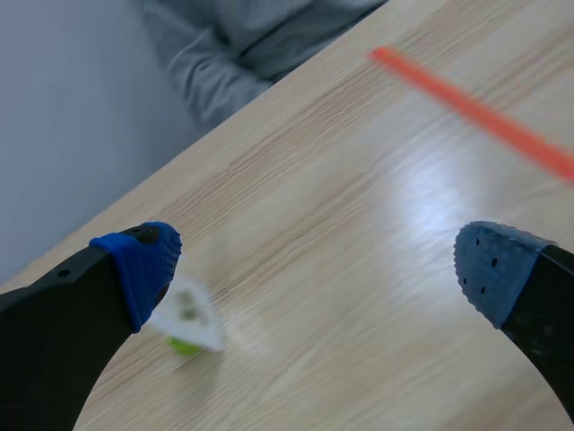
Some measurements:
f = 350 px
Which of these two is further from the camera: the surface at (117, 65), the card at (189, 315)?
the surface at (117, 65)
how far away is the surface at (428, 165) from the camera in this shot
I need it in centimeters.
31 centimeters
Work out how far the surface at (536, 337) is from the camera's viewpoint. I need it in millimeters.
80 millimeters
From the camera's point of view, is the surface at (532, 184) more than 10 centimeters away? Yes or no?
yes
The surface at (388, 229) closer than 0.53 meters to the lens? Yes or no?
yes
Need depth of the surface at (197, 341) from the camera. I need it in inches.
11 inches
